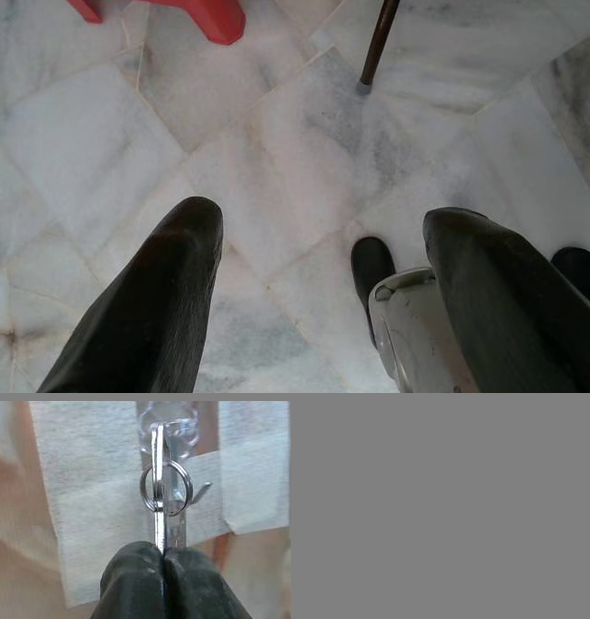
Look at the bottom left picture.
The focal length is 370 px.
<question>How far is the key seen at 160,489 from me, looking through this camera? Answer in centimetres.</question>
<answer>12.0 cm</answer>
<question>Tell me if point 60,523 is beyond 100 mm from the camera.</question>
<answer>yes</answer>
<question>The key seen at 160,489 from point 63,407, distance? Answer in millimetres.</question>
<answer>39 mm</answer>
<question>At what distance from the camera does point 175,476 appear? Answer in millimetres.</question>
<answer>130 mm</answer>
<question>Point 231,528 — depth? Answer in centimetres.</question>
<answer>14.9 cm</answer>
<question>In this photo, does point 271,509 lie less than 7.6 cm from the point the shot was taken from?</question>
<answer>no</answer>
